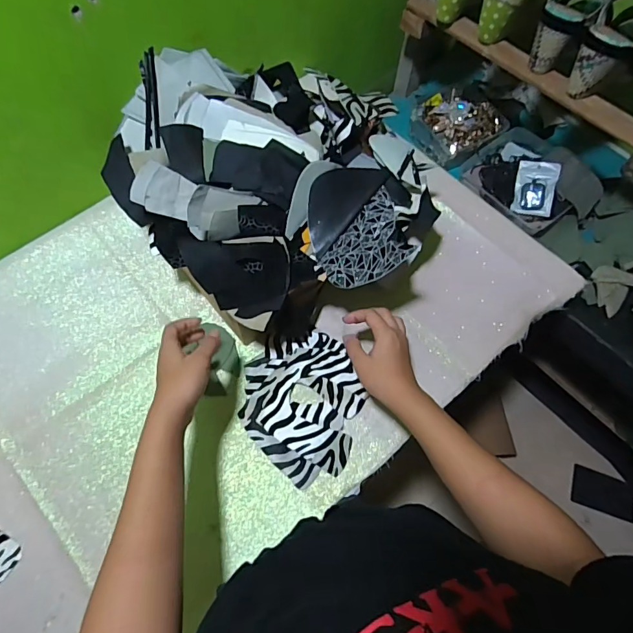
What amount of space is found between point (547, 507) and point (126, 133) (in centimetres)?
59.9

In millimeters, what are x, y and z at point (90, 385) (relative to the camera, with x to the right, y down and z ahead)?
(-309, 93, 590)

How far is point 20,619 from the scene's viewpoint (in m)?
0.484

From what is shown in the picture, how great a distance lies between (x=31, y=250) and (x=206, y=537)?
508 mm

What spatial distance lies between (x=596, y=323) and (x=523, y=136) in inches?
15.37

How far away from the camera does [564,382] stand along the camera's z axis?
1130mm

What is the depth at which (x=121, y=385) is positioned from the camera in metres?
0.594

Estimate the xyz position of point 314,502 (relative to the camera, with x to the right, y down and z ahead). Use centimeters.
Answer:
(-0.2, 22.9, 54.4)

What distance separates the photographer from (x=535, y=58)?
654 millimetres

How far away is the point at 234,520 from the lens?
1.741 ft

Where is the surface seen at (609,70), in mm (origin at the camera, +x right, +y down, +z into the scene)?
(407, -344, 605)

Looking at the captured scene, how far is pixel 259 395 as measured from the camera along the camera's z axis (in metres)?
0.584

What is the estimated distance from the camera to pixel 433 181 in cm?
73.0

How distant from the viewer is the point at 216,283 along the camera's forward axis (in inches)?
20.66

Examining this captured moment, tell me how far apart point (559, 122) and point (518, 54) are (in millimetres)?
340

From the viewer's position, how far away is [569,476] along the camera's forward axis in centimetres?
127.9

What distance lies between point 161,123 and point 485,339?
52.5 cm

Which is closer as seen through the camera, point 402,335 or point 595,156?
point 402,335

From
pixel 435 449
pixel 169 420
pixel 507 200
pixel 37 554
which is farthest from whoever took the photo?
pixel 507 200

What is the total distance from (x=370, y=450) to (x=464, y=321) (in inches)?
9.16

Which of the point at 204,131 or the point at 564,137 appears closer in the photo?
the point at 204,131

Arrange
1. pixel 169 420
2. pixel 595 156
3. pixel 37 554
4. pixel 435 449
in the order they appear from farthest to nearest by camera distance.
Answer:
1. pixel 595 156
2. pixel 37 554
3. pixel 435 449
4. pixel 169 420

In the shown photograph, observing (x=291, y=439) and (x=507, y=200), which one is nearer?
(x=291, y=439)
